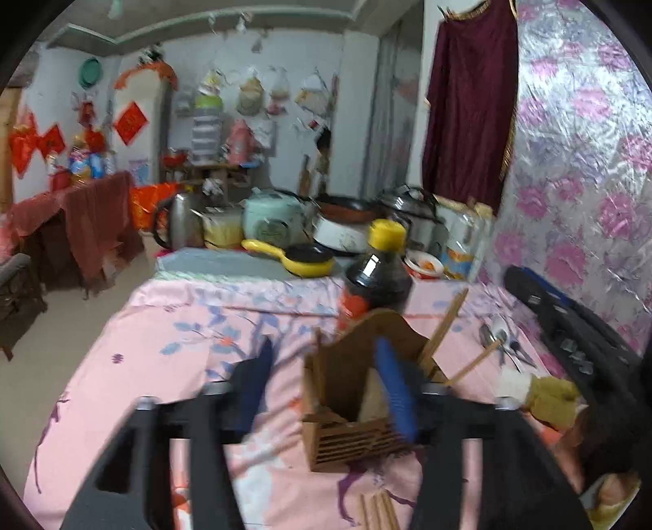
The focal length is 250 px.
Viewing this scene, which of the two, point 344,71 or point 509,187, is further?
point 344,71

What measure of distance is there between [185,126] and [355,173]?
1723mm

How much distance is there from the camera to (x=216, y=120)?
1598mm

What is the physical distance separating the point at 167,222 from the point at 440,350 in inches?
37.87

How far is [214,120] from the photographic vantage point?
1.585m

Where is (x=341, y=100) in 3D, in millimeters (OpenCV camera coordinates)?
(125, -1556, 1805)

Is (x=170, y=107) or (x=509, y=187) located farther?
(x=170, y=107)

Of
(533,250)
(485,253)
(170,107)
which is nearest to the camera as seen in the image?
(533,250)

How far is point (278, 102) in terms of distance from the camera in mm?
1871

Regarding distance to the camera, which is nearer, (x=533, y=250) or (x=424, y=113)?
(x=533, y=250)

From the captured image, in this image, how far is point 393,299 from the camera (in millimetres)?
238

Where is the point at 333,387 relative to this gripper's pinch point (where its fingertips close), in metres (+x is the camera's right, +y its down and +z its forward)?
(0.007, 0.078, 0.110)

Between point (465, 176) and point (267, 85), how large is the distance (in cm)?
202.7

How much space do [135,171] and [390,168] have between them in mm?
2366

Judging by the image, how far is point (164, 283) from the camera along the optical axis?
52.5cm

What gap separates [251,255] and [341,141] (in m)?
1.709

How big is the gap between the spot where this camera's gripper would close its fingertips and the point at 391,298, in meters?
0.125

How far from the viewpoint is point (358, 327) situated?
0.226m

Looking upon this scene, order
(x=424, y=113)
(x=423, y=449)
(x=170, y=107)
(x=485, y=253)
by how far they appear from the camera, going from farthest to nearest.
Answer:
(x=170, y=107), (x=424, y=113), (x=485, y=253), (x=423, y=449)

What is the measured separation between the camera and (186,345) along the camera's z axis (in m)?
0.391

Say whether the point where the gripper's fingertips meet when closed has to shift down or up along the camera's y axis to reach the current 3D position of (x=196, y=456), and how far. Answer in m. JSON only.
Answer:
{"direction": "down", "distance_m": 0.018}

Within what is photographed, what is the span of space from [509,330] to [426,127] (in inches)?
39.50

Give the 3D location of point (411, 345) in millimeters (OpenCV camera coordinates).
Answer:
(91, 74, 255)

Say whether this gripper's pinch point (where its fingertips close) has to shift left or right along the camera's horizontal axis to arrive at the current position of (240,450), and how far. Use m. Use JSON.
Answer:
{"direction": "left", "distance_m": 0.108}

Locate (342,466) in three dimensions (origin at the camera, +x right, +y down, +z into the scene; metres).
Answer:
(0.019, 0.233, 0.245)

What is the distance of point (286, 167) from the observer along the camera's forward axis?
2.203 meters

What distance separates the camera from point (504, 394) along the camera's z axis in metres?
0.318
